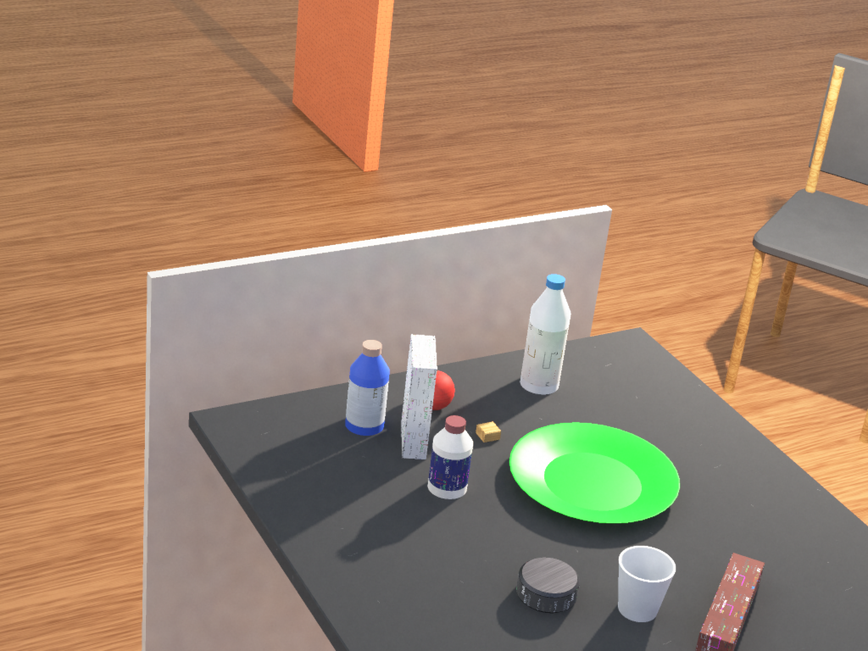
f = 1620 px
Question: Compared with the bottle near (x=546, y=339), is the box near (x=731, y=604) farther from the camera?
[1] Yes [2] No
Answer: 2

Question: Need depth of the spot at pixel (x=840, y=339) from the camera.
[1] 669 centimetres [2] 467 centimetres [3] 1372 centimetres [4] 958 centimetres
Answer: 2

Question: For this image, is the camera closer to the spot at pixel (x=517, y=104) or not, when compared with the spot at pixel (x=790, y=520)?
[1] No [2] Yes
Answer: 1

